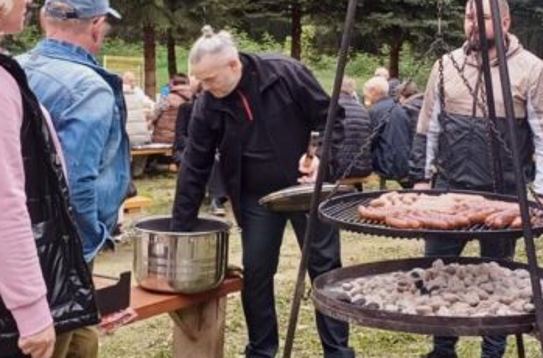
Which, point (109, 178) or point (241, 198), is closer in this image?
point (109, 178)

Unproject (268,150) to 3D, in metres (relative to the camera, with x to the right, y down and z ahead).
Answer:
(-0.01, -0.16, 5.04)

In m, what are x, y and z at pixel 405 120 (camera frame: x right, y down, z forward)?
(1.40, -0.61, 9.70)

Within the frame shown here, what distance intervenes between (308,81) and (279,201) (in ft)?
2.47

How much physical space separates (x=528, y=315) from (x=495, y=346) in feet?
6.53

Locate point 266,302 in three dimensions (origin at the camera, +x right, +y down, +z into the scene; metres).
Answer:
(-0.02, 0.69, 5.34)

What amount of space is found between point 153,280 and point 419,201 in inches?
57.1

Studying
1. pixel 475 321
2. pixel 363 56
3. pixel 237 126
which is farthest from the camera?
pixel 363 56

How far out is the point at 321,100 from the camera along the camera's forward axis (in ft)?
16.5

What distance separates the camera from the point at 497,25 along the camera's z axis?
127 inches

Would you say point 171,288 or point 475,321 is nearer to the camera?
point 475,321

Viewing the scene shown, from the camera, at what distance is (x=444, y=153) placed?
17.3 ft

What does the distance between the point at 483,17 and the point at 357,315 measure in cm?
138

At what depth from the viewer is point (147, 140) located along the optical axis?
1167cm

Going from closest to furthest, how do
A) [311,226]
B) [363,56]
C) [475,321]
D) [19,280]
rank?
[19,280] → [475,321] → [311,226] → [363,56]

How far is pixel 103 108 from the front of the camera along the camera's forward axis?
3704 mm

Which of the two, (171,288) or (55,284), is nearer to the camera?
(55,284)

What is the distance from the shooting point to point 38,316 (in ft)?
8.62

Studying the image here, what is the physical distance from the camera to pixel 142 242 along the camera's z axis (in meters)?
4.86

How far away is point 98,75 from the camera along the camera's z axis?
3.71 meters

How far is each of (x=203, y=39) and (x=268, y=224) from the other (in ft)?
3.46

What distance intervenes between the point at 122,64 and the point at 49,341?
23.7 meters

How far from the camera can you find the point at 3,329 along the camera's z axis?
8.63ft
